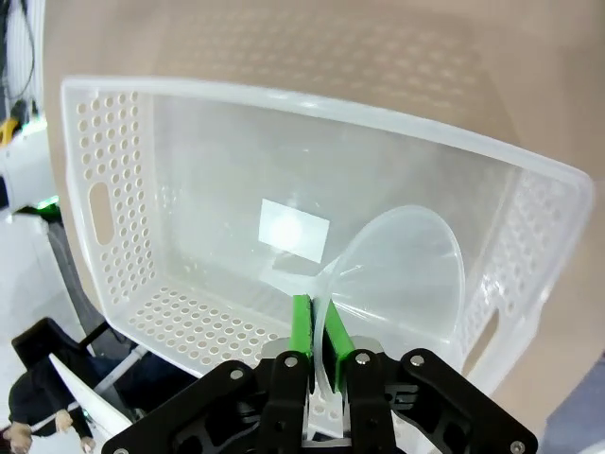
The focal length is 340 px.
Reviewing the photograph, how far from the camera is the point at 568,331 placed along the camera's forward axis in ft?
0.64

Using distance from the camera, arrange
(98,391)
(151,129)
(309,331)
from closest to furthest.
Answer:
(309,331) < (151,129) < (98,391)

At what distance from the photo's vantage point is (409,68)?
168 millimetres

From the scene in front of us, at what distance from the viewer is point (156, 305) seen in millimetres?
303

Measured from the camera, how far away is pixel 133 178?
25.9cm

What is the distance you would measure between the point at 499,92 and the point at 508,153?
0.245 ft

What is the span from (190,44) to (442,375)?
24.7cm

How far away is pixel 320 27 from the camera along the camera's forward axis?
0.17 m

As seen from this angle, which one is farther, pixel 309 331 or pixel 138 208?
pixel 138 208

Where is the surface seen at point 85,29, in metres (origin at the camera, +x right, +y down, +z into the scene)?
(-0.211, -0.197, 0.239)

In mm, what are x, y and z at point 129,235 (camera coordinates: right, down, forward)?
(-152, 1, 273)

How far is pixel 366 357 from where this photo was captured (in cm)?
10.3

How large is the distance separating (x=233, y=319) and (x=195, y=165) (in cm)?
14.2

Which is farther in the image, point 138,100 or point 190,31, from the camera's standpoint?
point 138,100

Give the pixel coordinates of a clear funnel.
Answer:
[403,269]

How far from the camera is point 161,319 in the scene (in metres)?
0.29

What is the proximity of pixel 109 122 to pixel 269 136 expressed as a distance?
123 millimetres

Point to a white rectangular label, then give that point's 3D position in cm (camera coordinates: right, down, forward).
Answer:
[294,228], at (-0.7, -0.4, 24.7)

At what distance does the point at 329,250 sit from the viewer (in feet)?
0.80
